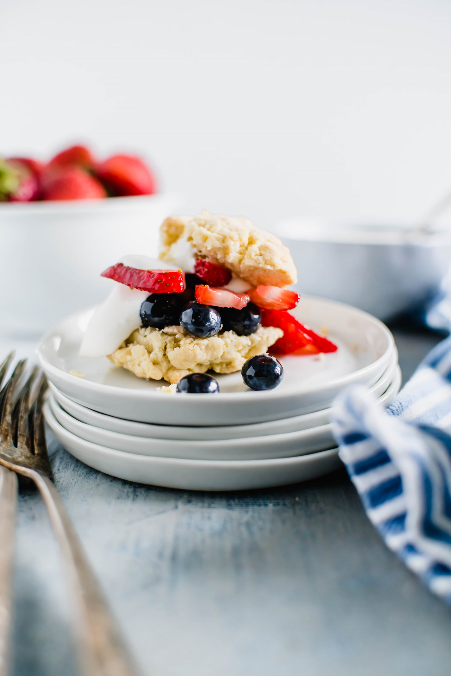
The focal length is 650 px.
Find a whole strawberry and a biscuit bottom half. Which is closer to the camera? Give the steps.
Whole strawberry: at (70, 184), depth ~ 37.5 cm
Biscuit bottom half: at (188, 352), depth ~ 25.2 cm
Depths: 25.2 < 37.5
Closer to the camera: biscuit bottom half
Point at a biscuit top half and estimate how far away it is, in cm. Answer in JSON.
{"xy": [232, 247], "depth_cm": 26.0}
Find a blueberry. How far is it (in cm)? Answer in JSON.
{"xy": [162, 310], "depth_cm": 25.7}
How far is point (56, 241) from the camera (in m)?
0.351
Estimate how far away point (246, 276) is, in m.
0.268
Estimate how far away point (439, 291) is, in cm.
36.7
